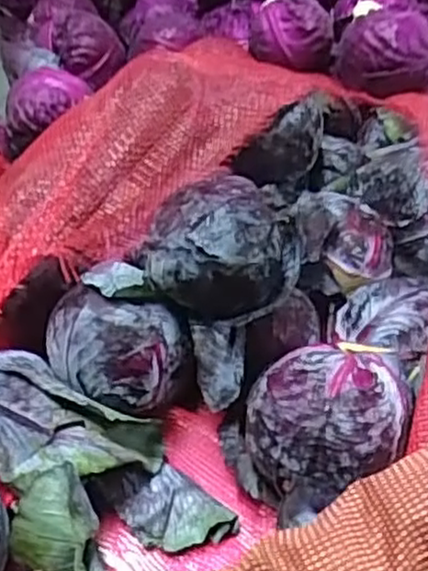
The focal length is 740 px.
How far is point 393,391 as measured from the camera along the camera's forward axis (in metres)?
0.602

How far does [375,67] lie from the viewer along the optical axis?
90.0 centimetres

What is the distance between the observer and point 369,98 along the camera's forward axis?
0.902m

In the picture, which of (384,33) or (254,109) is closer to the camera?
(254,109)

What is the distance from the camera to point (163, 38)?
1055 millimetres

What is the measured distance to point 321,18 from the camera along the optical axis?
0.935 meters

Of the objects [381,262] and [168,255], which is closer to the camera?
[168,255]

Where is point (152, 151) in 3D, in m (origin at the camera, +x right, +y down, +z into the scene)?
(-0.060, -0.128, 0.725)

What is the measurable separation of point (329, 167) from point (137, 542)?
0.458 meters

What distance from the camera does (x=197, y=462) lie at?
67.3 centimetres

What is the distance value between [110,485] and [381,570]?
1.037 feet

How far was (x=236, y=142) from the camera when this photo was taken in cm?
75.1

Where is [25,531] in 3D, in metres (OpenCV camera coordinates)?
(-0.136, 0.177, 0.522)

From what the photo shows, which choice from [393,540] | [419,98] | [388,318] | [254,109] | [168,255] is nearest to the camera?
[393,540]

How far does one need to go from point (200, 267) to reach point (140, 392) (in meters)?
0.133

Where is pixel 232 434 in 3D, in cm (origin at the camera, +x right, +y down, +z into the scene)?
(1.7, 13.6, 66.4)

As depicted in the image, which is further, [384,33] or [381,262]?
[384,33]

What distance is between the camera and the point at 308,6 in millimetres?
928

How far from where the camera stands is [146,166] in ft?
2.363

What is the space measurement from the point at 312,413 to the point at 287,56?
52.8 cm

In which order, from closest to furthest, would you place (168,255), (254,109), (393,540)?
(393,540), (168,255), (254,109)

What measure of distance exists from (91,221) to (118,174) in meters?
0.056

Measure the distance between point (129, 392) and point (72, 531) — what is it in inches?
6.20
